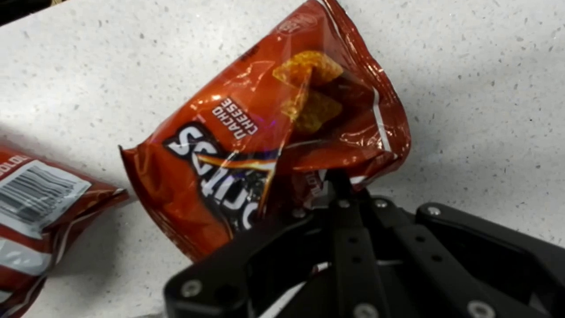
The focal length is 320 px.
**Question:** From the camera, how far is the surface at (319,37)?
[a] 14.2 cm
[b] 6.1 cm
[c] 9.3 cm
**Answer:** [a]

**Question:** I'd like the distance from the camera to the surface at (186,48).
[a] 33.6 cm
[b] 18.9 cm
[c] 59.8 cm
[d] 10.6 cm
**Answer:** [b]

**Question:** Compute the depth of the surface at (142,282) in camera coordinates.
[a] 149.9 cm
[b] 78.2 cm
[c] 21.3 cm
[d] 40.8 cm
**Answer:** [c]

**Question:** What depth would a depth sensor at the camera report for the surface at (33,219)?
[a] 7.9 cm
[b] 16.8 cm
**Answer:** [b]

